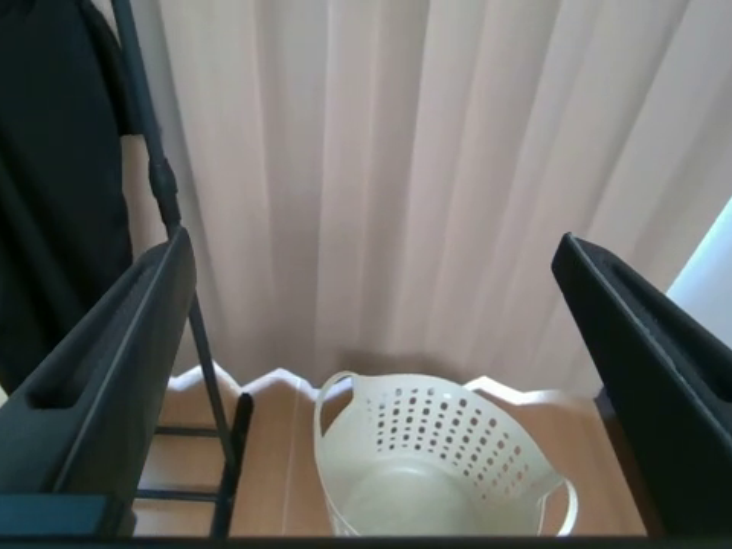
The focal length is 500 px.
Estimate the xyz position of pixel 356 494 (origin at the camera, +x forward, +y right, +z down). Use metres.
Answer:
(1.135, -0.024, 0.512)

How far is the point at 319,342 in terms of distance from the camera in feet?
3.911

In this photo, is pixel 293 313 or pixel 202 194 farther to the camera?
pixel 293 313

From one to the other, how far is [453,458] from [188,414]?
671 mm

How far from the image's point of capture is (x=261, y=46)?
0.761 m

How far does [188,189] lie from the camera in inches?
35.45

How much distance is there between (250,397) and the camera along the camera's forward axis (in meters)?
1.289

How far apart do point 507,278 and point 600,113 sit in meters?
0.382

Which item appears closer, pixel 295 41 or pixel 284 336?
pixel 295 41

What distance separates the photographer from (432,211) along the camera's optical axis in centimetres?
95.6

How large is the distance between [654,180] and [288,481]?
3.257 feet

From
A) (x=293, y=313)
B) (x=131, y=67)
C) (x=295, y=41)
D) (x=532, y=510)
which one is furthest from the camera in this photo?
(x=293, y=313)

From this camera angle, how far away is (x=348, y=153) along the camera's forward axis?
0.871 m

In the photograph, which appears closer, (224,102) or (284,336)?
(224,102)

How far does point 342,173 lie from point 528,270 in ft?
1.511

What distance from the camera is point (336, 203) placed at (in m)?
0.935

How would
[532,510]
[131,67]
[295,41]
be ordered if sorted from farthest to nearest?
[532,510]
[295,41]
[131,67]

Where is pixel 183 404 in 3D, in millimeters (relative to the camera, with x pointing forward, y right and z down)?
(1258, -478, 342)

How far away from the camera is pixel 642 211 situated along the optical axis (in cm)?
96.8

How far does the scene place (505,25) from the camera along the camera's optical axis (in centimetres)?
73.4

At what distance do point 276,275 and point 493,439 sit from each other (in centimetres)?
57.6

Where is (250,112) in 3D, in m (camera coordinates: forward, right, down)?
(0.830, -0.197, -0.278)

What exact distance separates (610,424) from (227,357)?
1.058 metres
